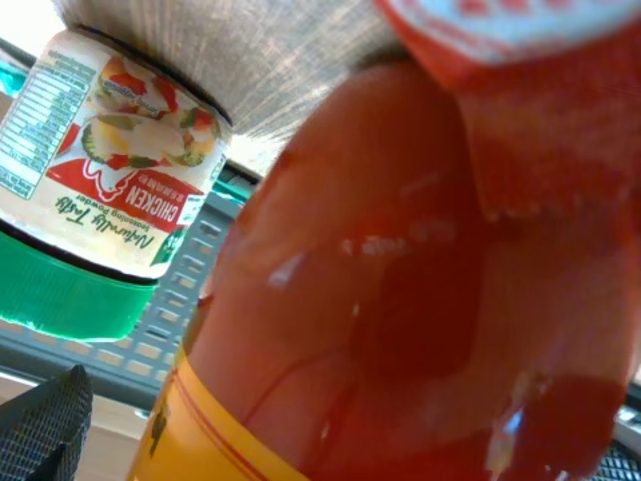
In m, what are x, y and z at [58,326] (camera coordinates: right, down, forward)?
(-0.077, 0.025, 0.122)

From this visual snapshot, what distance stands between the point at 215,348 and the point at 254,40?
5.3 centimetres

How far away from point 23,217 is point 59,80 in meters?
0.039

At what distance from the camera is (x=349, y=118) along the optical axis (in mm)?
64

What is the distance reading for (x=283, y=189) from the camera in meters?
0.067

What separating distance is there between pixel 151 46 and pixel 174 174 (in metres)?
0.037

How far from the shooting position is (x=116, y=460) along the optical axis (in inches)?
39.23

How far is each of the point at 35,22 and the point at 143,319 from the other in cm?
38.2

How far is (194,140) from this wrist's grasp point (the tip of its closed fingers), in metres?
0.082

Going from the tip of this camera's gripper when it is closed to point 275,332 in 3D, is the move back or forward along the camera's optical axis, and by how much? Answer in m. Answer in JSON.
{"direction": "back", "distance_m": 0.036}

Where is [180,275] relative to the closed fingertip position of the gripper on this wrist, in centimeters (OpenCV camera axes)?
(-15.7, 0.7, 40.1)

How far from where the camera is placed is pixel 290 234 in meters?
0.063

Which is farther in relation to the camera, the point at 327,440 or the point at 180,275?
the point at 180,275

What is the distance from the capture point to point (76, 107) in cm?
11.4

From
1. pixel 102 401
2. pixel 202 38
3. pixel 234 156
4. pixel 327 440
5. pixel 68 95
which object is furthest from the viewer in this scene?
pixel 102 401

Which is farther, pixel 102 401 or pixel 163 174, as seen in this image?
pixel 102 401

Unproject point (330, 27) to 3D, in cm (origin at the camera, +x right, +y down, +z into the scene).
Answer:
(0.1, -3.0, 6.1)

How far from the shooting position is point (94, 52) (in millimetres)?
115

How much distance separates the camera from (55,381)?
0.276ft

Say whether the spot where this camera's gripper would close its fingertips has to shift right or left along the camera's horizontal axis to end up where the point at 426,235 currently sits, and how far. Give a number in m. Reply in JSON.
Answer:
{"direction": "right", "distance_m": 0.019}

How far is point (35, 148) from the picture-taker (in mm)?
113

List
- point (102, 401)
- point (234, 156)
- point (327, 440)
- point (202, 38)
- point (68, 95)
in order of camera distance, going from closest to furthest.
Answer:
1. point (327, 440)
2. point (202, 38)
3. point (68, 95)
4. point (234, 156)
5. point (102, 401)

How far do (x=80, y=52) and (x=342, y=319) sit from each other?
0.110 m

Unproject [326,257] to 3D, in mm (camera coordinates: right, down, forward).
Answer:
(1, 2, 59)

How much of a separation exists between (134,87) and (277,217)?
7.9cm

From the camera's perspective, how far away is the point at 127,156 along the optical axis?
4.68 inches
